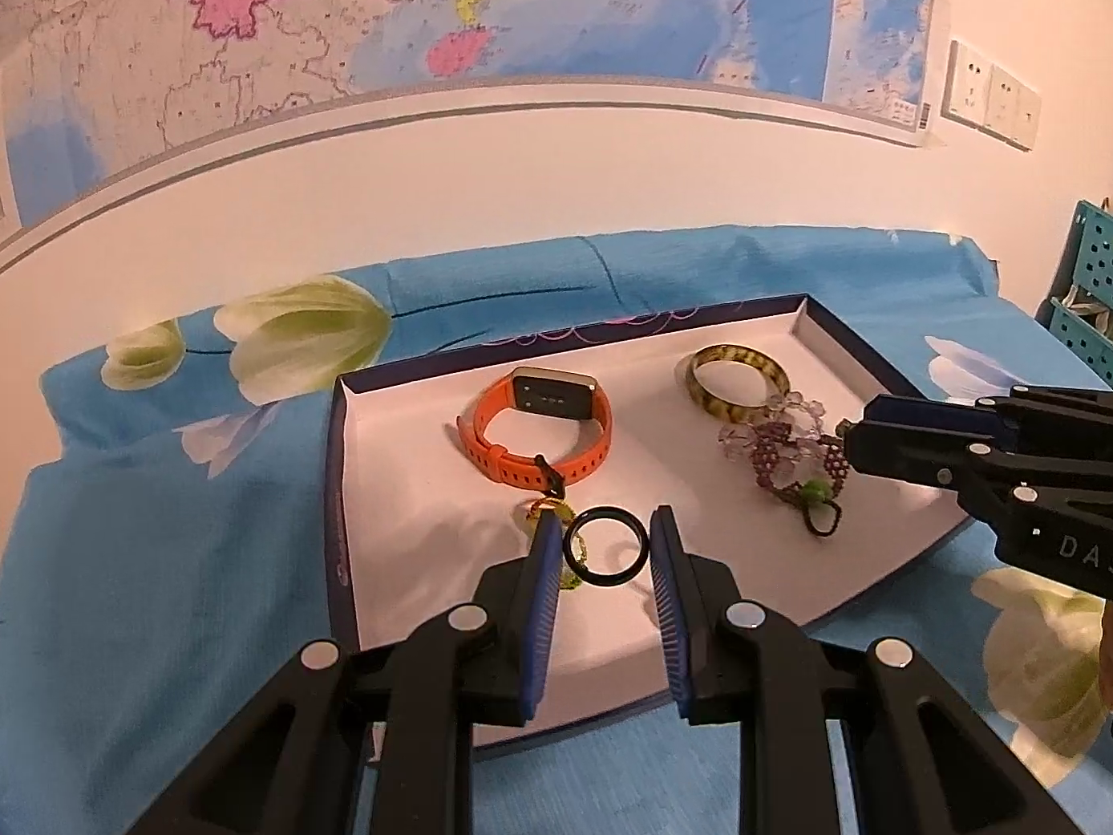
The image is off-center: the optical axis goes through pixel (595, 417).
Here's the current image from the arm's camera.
position of the orange watch wrt camera, x right, y down, z forward, units centimetres? Answer: (-1.6, 0.0, 24.3)
